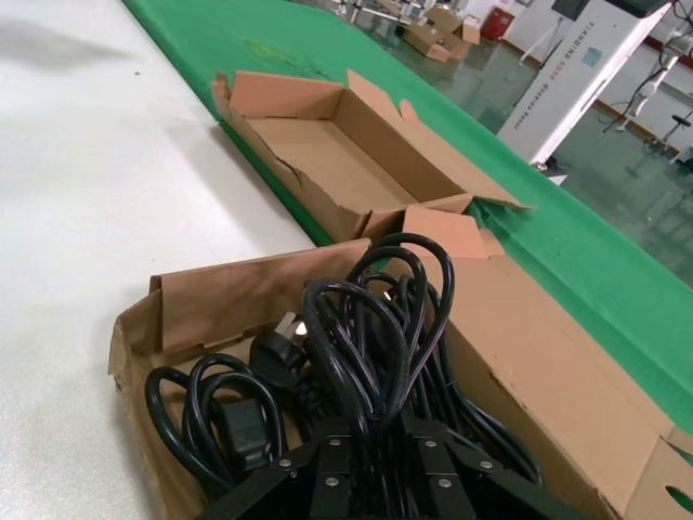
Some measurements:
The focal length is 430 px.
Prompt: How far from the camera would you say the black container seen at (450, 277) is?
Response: The camera can't see the black container from here.

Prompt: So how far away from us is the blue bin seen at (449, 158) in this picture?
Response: I can't answer that: there isn't a blue bin in the photo.

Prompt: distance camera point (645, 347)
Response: 492 mm

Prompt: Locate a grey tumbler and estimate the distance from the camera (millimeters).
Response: I can't see the grey tumbler here.

